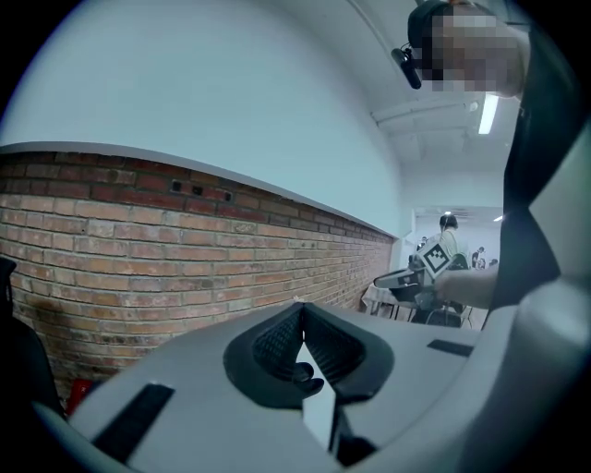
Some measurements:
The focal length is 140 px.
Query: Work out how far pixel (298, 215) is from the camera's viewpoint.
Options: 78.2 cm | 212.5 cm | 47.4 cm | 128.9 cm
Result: 78.2 cm
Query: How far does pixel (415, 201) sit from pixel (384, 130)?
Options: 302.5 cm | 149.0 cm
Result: 149.0 cm
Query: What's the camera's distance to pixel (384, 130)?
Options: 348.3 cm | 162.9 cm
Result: 162.9 cm
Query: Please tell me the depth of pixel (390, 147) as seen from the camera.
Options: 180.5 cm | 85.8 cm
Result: 180.5 cm
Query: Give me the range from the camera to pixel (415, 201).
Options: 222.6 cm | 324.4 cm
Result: 222.6 cm
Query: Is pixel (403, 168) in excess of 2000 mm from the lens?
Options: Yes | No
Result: Yes
